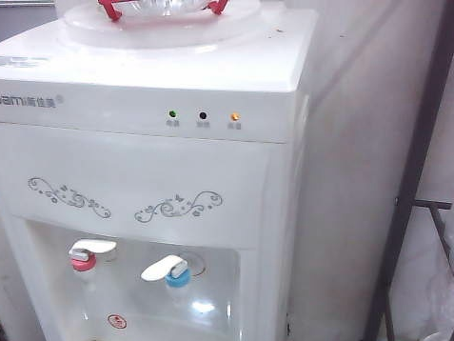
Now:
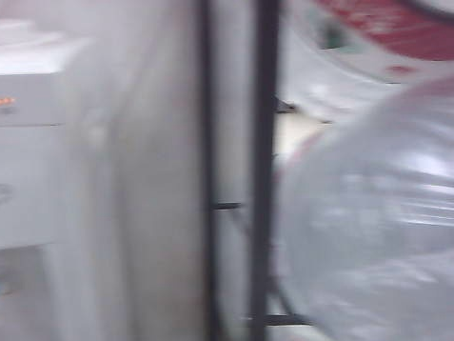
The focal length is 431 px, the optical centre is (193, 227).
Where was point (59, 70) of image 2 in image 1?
[295, 88]
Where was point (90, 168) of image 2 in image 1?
[298, 176]
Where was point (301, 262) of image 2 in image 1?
out of view
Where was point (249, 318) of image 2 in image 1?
out of view
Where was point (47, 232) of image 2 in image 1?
[246, 241]
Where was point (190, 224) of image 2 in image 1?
[376, 216]
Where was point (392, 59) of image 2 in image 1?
out of view
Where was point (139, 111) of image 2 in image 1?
[347, 90]
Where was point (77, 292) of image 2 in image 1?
[262, 297]
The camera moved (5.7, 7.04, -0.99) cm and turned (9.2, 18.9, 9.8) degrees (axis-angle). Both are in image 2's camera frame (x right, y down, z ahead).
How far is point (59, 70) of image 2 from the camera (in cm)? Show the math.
In image 1: (295, 88)
Lens distortion: small
Corrected for the turn = (295, 88) rotated by (-9.2, -18.9, -9.8) degrees = (132, 160)
Parallax in y = 160 − 70 = 90 px
Pixels from centre = 160 − 227 = -67 px
Depth = (focal length × move down − pixels from centre × move ahead) ÷ parallax = (431 × 7.04 − (-67) × (-0.99)) ÷ 90 = (3034.24 − 66.33) ÷ 90 = 2967.91 ÷ 90 = 33.0 cm
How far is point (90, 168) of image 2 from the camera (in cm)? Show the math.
In image 1: (298, 176)
Lens distortion: small
Corrected for the turn = (298, 176) rotated by (-9.2, -18.9, -9.8) degrees = (150, 242)
Parallax in y = 242 − 168 = 74 px
Pixels from centre = 242 − 227 = 15 px
Depth = (focal length × move down − pixels from centre × move ahead) ÷ parallax = (431 × 7.04 − 15 × (-0.99)) ÷ 74 = (3034.24 − (-14.85)) ÷ 74 = 3049.09 ÷ 74 = 41.2 cm
